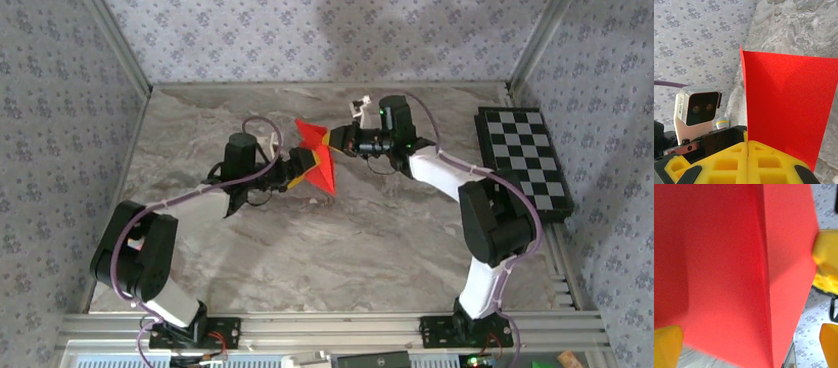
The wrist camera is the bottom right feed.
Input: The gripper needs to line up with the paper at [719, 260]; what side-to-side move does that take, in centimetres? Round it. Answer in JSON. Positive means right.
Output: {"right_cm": -2}
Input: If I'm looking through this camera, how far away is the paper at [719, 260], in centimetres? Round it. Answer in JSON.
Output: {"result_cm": 9}
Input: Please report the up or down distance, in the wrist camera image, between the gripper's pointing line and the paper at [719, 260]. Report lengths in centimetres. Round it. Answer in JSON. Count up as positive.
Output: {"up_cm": 4}
